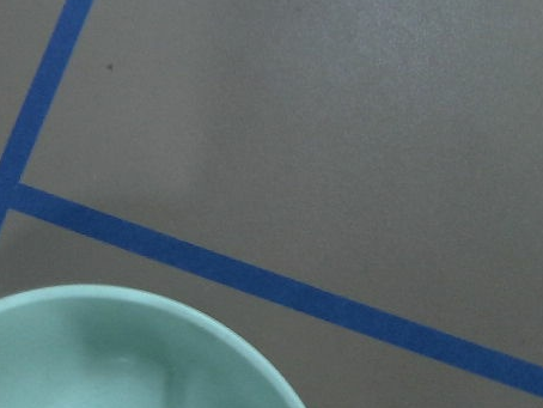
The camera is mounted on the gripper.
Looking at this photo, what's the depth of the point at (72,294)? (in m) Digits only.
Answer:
0.143
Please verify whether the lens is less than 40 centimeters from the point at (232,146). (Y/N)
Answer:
Y.
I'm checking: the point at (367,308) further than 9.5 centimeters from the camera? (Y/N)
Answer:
Y.
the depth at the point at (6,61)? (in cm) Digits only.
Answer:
19.9
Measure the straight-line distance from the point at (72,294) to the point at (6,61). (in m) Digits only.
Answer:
0.105
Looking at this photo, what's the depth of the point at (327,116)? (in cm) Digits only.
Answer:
20.0
